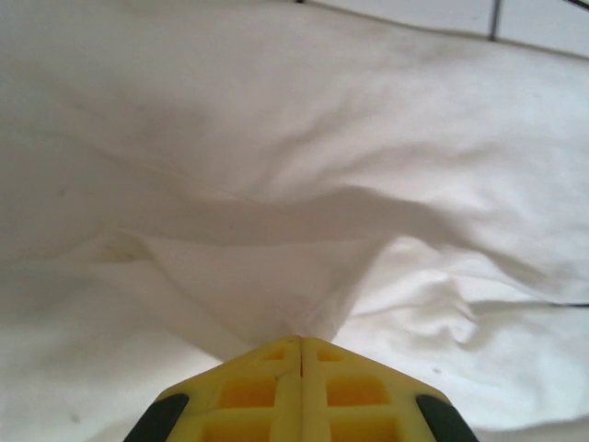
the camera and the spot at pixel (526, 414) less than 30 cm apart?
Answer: yes
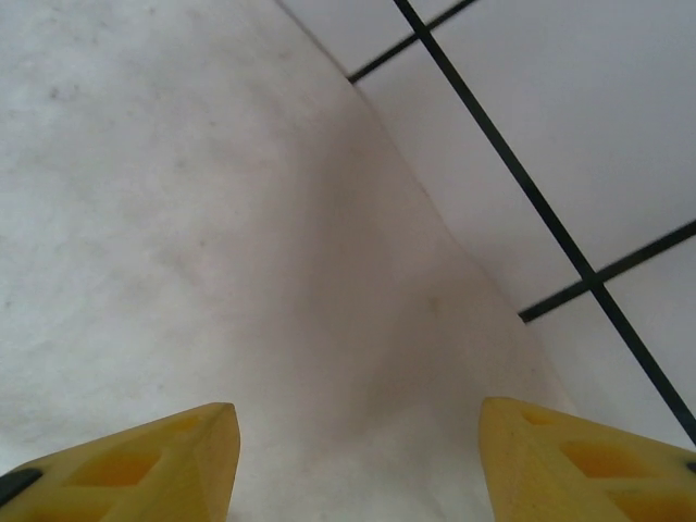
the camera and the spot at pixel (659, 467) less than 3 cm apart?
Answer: no
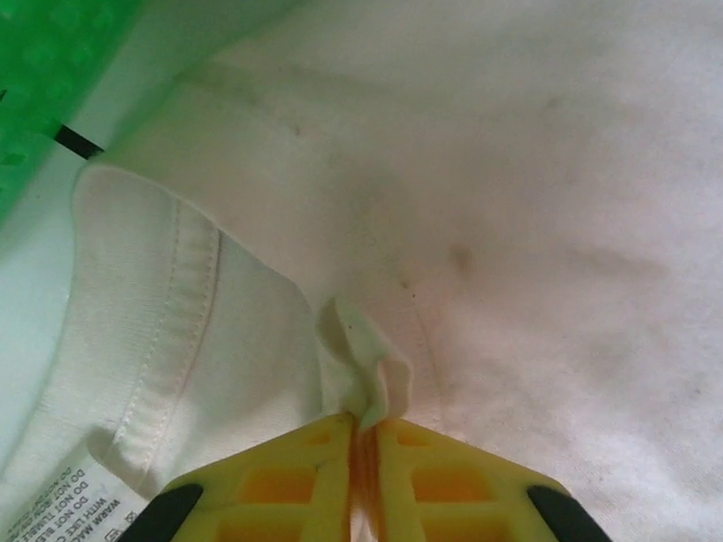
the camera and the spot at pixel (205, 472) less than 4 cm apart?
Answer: no
